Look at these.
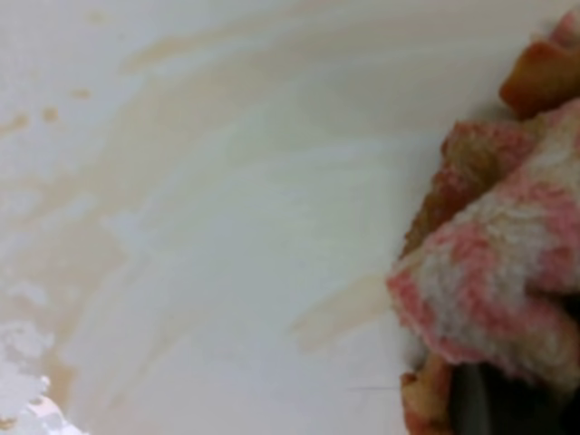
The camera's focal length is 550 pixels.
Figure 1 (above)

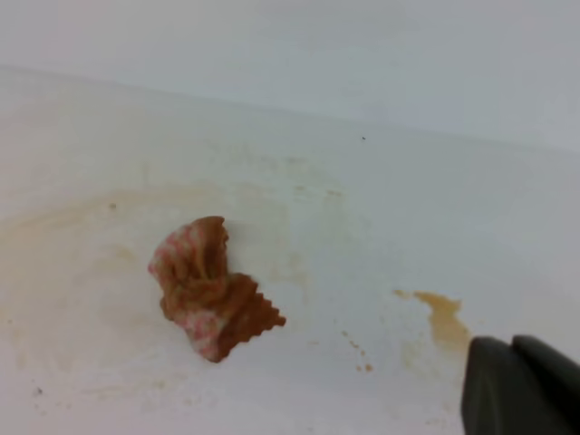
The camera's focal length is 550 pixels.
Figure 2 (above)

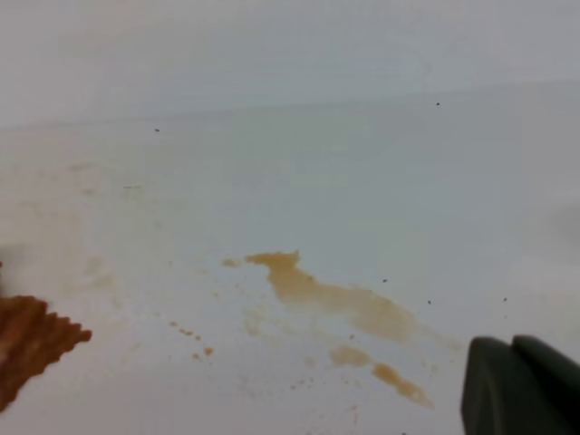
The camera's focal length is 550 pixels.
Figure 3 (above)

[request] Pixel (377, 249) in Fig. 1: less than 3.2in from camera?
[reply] No
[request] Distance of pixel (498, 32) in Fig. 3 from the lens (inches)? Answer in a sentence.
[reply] Pixel (498, 32) in Fig. 3 appears at a camera distance of 23.6in.
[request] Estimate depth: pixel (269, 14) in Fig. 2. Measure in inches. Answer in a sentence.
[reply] The camera sees pixel (269, 14) in Fig. 2 at a depth of 24.0in.
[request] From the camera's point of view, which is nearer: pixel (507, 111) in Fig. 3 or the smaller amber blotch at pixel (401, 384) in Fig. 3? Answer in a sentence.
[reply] When pixel (507, 111) in Fig. 3 and the smaller amber blotch at pixel (401, 384) in Fig. 3 are compared by distance to the camera, the closer is the smaller amber blotch at pixel (401, 384) in Fig. 3.
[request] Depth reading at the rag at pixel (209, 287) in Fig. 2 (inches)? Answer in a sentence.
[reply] The rag at pixel (209, 287) in Fig. 2 lies at roughly 18.3in from the camera.
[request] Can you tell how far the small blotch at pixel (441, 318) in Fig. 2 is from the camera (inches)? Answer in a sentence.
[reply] The depth of the small blotch at pixel (441, 318) in Fig. 2 is 18.8in.
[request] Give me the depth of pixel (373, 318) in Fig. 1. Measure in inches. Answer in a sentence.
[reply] The distance from the camera to pixel (373, 318) in Fig. 1 comes out to 6.3in.
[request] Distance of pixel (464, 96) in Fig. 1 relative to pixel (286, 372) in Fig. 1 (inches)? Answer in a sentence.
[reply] The estimated distance from pixel (464, 96) in Fig. 1 to pixel (286, 372) in Fig. 1 is 3.6in.
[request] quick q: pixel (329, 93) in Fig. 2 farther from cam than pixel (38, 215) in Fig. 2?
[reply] Yes
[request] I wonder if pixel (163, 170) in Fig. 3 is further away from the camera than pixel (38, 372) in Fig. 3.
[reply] Yes
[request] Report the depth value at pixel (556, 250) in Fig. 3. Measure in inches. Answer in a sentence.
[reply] Seen from the camera, pixel (556, 250) in Fig. 3 lies at a depth of 16.8in.
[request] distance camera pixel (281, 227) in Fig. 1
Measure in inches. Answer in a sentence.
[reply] Relative to the camera, pixel (281, 227) in Fig. 1 sits at a depth of 6.2in.
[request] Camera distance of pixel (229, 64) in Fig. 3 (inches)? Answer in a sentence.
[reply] From the lens, pixel (229, 64) in Fig. 3 is about 22.8in away.
